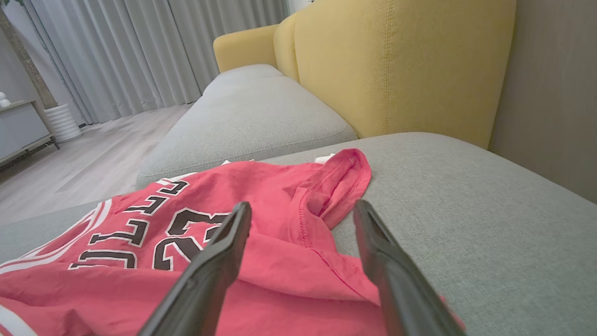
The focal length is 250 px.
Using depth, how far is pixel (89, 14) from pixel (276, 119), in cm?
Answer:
362.3 cm.
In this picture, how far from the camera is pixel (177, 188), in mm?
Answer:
277 mm.
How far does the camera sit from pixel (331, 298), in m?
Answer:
0.155 m.
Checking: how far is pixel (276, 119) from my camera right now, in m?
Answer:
0.675 m.
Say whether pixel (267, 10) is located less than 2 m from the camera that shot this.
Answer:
No.
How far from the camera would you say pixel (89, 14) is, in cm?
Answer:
290.8 cm.
